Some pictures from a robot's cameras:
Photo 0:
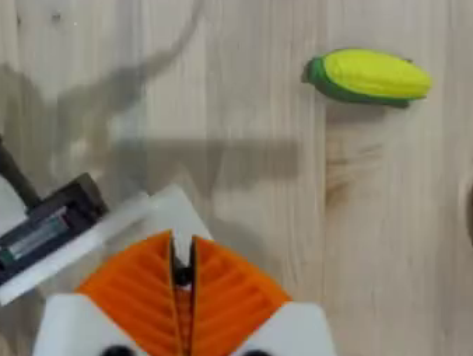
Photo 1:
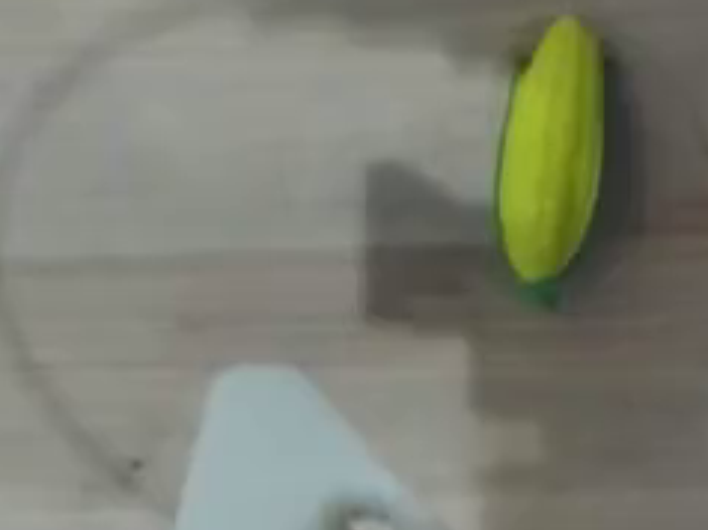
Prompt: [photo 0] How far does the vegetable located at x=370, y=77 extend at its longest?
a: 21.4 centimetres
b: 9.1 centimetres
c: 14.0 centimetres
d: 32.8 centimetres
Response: b

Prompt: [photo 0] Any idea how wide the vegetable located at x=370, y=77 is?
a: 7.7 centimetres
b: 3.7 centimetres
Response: b

